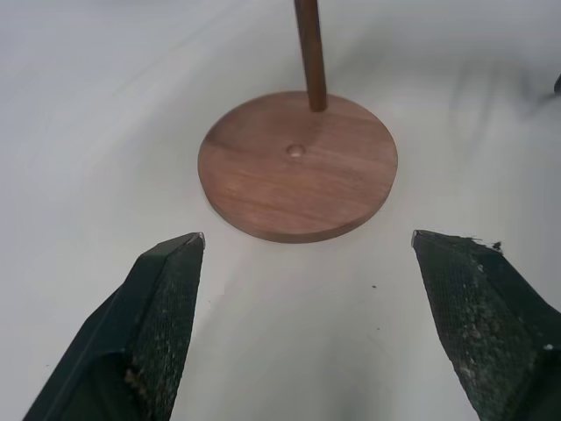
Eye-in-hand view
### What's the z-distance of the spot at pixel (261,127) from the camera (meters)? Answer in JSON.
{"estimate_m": 0.249}

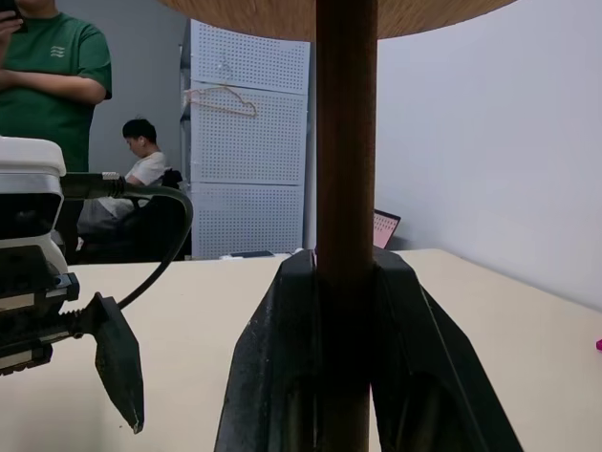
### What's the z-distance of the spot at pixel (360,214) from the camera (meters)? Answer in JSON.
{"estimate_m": 0.075}

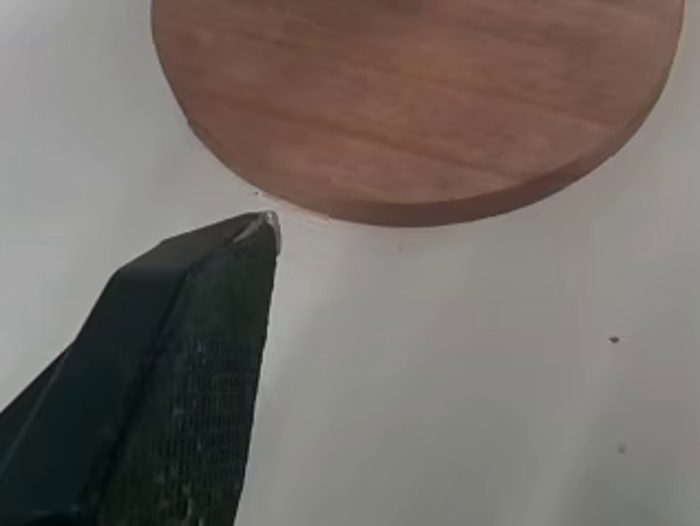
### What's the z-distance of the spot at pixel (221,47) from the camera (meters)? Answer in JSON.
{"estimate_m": 0.211}

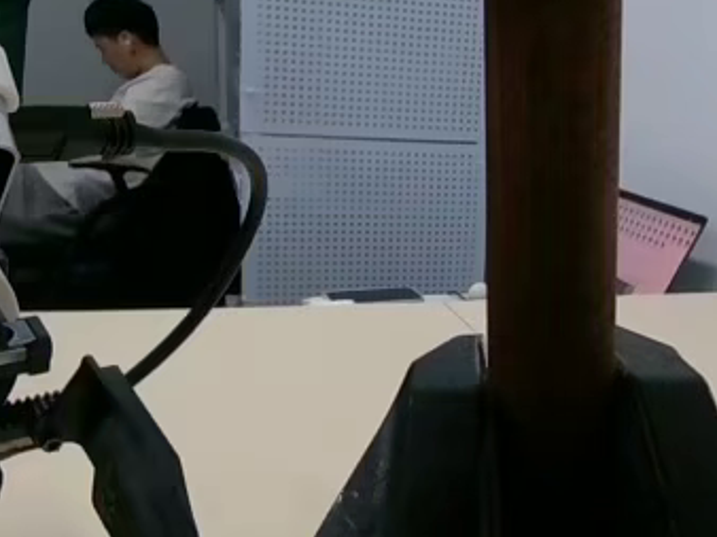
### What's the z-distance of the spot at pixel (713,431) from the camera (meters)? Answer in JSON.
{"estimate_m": 0.067}

